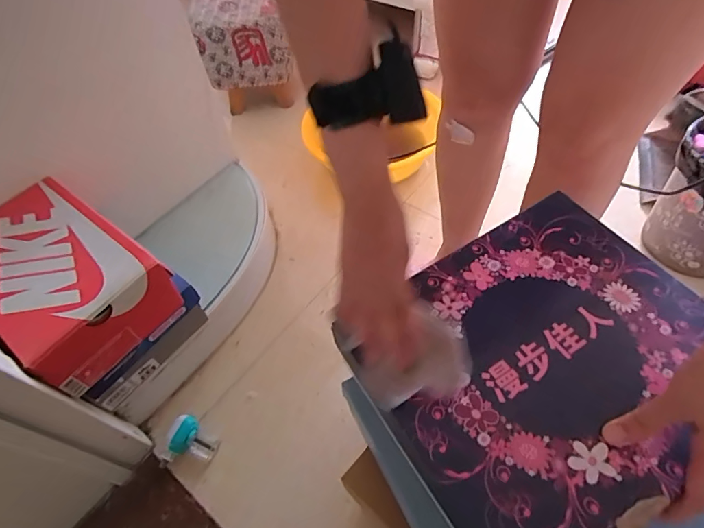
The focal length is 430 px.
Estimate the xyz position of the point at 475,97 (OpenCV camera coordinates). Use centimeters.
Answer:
(16.4, -22.2, 57.2)

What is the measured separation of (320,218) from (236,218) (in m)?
0.216

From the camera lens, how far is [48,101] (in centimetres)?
63.4

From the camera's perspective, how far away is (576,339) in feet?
1.282

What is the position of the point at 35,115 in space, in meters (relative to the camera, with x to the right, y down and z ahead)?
(-0.461, -0.216, 0.618)

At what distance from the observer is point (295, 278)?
0.986m

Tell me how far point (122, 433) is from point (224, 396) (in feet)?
0.603

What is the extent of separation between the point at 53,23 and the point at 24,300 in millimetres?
392

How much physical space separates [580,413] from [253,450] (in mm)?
540

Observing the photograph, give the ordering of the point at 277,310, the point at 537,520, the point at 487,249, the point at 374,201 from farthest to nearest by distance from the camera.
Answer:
the point at 277,310 > the point at 487,249 > the point at 374,201 > the point at 537,520

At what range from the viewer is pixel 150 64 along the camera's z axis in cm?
83.8

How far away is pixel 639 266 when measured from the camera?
42.6 cm

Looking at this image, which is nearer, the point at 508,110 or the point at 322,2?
the point at 322,2

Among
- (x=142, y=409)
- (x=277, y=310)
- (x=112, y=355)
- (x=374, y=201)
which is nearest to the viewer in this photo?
(x=374, y=201)

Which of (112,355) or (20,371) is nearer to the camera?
(20,371)

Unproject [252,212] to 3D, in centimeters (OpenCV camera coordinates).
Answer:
(-25.9, -13.4, 110.8)

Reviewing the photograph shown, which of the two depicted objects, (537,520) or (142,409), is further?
(142,409)

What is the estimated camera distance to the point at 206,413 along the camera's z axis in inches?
32.23

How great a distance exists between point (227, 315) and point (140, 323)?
27.6 cm

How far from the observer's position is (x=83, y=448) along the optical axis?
69.2 centimetres

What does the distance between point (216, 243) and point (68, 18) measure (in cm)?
53.6

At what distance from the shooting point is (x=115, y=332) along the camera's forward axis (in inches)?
24.28

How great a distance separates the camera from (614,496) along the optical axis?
1.051 feet
